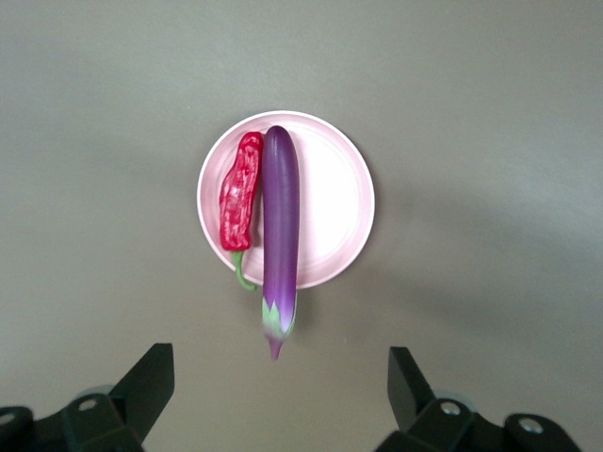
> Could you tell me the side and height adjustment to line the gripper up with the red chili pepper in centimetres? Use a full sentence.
In its own frame, the gripper should go toward the red chili pepper by 6.0 cm left and 8.9 cm up.
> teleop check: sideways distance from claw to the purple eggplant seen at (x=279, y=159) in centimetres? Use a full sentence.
Lining my fingers up with the purple eggplant takes a sideways move of 1.5 cm left.
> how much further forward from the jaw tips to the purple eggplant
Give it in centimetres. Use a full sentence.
The remaining forward travel before the fingers are even with the purple eggplant is 21.6 cm.
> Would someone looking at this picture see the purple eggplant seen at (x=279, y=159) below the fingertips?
No.
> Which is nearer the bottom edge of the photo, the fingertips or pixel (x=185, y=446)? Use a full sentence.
Pixel (x=185, y=446) is closer to the bottom edge than the fingertips.
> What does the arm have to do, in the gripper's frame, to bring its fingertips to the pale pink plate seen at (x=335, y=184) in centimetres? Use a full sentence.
From the current fingertip position, the pale pink plate is reached by moving 4.5 cm right, 9.2 cm up and 25.3 cm forward.
